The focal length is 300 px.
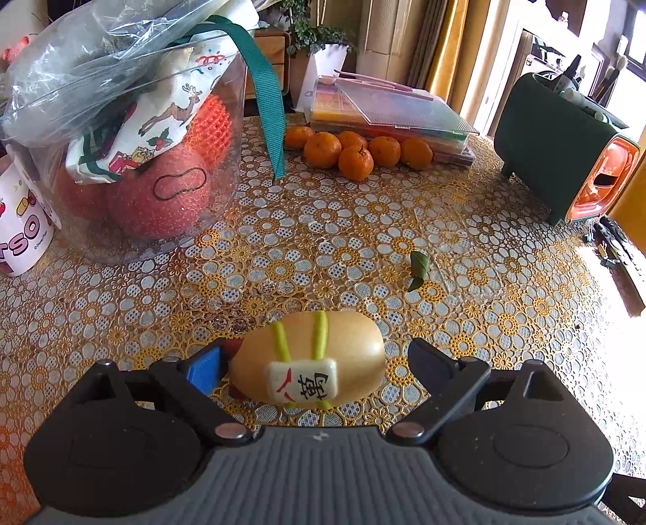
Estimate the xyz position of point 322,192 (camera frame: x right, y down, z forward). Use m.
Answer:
(0.003, -0.069, 0.265)

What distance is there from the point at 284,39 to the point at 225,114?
1.24 m

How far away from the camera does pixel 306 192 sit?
0.26 meters

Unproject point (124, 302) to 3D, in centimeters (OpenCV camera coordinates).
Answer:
(-13.6, 2.3, 17.8)

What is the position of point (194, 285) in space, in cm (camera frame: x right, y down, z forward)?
(-8.5, 1.1, 19.3)

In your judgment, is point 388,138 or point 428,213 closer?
point 428,213

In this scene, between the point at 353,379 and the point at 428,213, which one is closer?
the point at 353,379

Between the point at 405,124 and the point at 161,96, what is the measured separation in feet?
0.76

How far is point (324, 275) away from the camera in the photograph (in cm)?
20.7

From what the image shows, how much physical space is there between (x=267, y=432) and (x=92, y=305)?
0.19 meters

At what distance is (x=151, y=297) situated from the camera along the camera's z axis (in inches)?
7.22

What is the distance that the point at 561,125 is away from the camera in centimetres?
20.8

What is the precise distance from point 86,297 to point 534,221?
0.43m

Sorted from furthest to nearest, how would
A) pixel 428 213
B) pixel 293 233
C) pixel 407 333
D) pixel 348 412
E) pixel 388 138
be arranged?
1. pixel 388 138
2. pixel 428 213
3. pixel 293 233
4. pixel 407 333
5. pixel 348 412

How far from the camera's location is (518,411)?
0.179 feet

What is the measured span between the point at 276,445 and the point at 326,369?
5.6cm

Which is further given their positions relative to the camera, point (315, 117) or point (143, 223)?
point (315, 117)

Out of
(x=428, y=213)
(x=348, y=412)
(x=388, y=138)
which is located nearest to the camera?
(x=348, y=412)

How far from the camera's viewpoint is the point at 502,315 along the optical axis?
19.5cm

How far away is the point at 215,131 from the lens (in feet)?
0.65

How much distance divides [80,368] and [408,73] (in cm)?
160.5

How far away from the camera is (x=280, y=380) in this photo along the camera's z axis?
0.11 m

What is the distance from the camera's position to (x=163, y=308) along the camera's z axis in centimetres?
17.9
